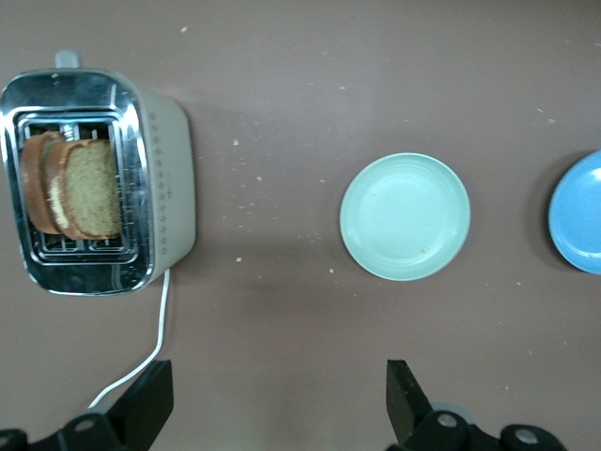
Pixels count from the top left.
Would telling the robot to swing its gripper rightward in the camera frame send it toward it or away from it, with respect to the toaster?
Away from it
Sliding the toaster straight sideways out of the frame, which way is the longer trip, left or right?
Right
